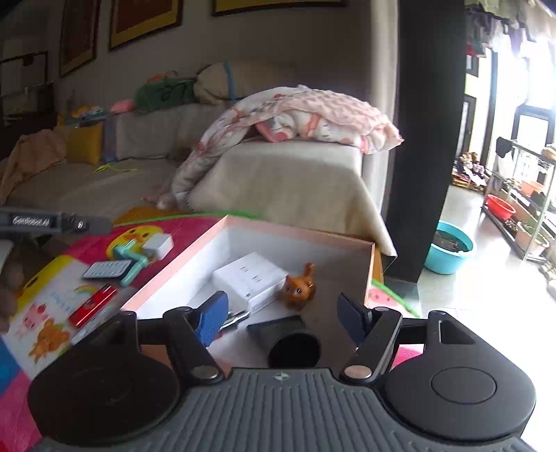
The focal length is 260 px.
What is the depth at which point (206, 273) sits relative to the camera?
314 mm

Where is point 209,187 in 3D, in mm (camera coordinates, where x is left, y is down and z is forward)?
(132, -86, 463)

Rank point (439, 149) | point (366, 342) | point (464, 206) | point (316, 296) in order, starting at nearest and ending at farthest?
point (366, 342)
point (316, 296)
point (439, 149)
point (464, 206)

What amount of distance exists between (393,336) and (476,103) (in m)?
3.765

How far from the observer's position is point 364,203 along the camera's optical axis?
39.8 centimetres

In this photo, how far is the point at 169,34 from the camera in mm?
1068

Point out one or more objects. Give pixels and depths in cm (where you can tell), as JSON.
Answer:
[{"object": "grey remote", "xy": [104, 269], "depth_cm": 30.3}, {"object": "black nozzle", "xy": [288, 339], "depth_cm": 19.8}, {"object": "picture book", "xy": [52, 313]}, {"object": "adapter", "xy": [158, 245], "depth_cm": 35.5}, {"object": "box", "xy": [299, 233], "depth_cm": 31.1}, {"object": "toy cat", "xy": [300, 287], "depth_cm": 27.1}]

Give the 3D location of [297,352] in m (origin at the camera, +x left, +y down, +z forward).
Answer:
(-0.014, 0.101, 0.205)

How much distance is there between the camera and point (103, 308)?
26.2cm

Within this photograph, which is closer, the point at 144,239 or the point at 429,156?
the point at 144,239

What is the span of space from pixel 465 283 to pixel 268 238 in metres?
1.271

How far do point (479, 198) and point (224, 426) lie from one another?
3105 millimetres

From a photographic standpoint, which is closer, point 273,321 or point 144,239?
point 273,321

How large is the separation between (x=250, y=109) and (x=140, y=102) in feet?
2.956

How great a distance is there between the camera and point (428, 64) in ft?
2.009

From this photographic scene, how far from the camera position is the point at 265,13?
3.013 ft

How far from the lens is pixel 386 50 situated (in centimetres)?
53.5

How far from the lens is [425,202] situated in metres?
0.885
